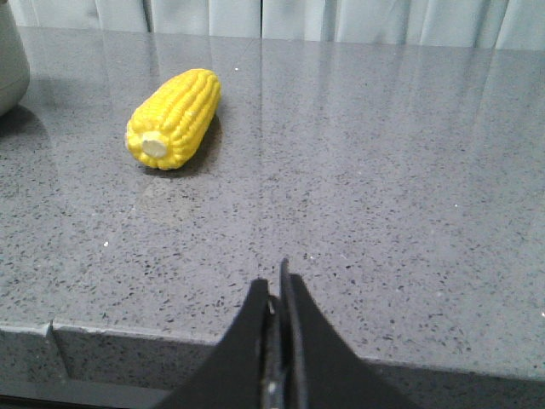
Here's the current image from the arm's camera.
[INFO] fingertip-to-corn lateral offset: 2.9 inches left
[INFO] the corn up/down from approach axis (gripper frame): 0.5 inches up
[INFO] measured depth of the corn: 11.2 inches
